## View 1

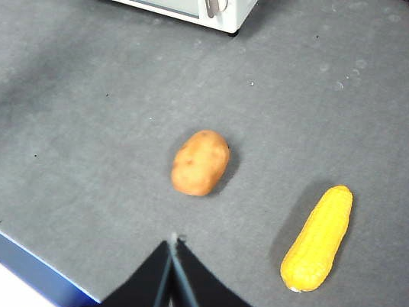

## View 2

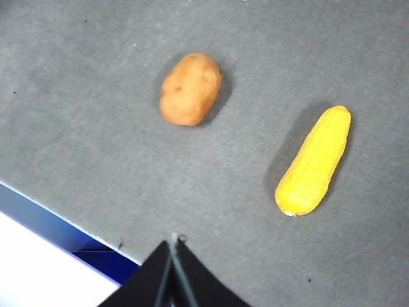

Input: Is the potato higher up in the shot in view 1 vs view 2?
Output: No
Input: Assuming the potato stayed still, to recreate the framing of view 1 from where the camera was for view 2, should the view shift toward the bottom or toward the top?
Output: Toward the top
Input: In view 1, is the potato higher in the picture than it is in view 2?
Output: No
